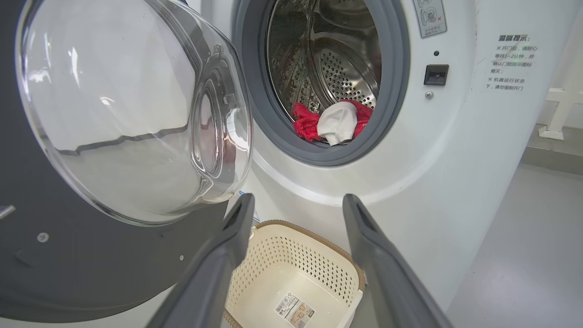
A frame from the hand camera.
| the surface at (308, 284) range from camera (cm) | 55 |
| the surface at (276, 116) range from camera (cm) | 50 |
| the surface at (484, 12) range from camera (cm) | 18 |
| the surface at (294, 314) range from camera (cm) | 50 |
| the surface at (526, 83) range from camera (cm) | 18 |
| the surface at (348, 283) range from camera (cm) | 46 |
